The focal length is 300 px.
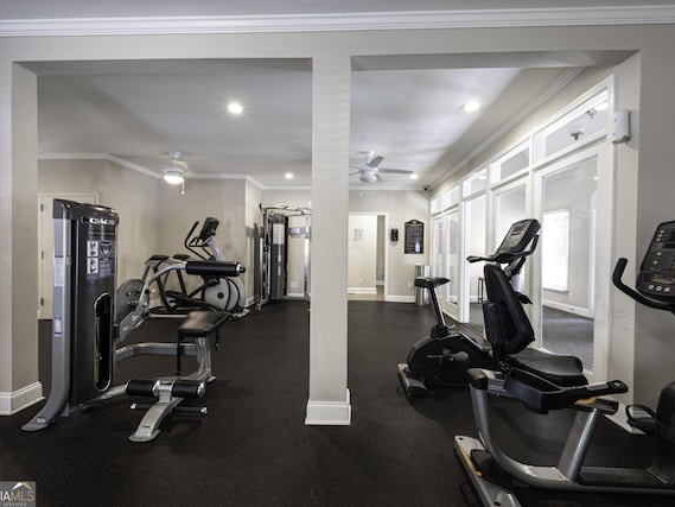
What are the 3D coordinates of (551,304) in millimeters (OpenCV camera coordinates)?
(2866, 683, 3973)

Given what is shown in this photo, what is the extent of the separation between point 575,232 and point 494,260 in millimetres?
2378

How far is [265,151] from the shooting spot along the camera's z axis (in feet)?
15.1

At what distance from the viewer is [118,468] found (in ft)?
5.25

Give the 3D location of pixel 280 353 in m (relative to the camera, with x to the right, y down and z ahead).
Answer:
(-0.65, 1.13, 3.40)

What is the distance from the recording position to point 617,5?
1.89 metres

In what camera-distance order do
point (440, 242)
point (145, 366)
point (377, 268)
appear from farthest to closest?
point (377, 268) > point (440, 242) > point (145, 366)

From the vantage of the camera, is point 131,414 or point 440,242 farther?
point 440,242

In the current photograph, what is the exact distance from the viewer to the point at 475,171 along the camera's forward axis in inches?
176

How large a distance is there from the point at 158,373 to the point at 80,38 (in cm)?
271

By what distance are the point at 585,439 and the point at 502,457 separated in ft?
1.25

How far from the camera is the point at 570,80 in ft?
8.29

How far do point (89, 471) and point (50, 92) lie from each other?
3.38 m

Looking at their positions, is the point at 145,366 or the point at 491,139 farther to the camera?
the point at 491,139

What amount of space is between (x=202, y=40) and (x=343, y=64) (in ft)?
3.24

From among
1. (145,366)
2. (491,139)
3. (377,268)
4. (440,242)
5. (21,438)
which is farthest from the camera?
(377,268)

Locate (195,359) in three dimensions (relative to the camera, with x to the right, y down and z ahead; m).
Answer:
(-1.53, 1.13, 3.21)

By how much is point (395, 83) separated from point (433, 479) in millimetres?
2964

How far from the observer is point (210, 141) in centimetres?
424

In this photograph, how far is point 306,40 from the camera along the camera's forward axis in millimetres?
2021

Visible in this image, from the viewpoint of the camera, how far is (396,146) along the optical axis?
14.3ft

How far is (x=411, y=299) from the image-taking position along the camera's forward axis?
6.84m

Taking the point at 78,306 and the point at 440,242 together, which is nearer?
the point at 78,306
